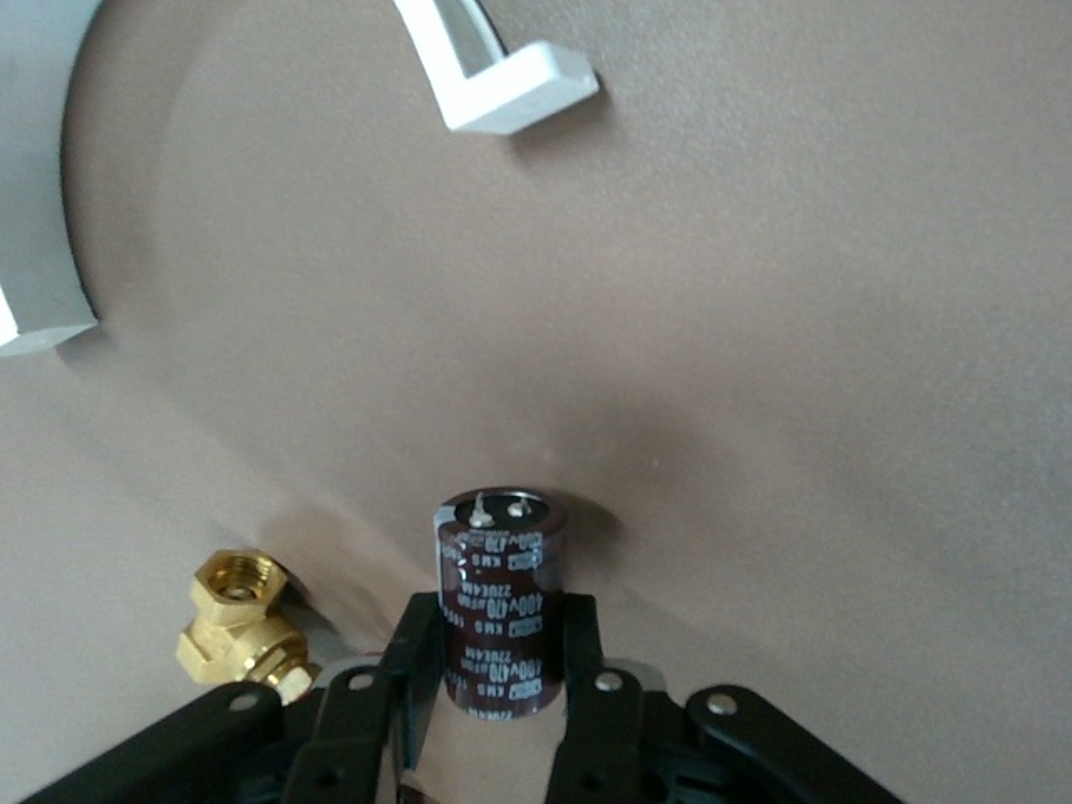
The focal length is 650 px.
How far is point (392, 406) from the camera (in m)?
0.179
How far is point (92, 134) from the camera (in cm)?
19.0
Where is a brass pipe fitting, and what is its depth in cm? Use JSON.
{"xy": [243, 622], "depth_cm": 19.1}
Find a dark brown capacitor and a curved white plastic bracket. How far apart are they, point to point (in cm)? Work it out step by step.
Dark brown capacitor: pixel (496, 598), depth ≈ 13.7 cm
Curved white plastic bracket: pixel (496, 67), depth ≈ 12.4 cm
Gap across the image ≈ 10.6 cm
Depth gap = 13.7 - 12.4 = 1.3 cm
Total distance = √(gap across the image² + depth gap²) = √(10.6² + 1.3²) = 10.7 cm
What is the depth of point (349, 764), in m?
0.088
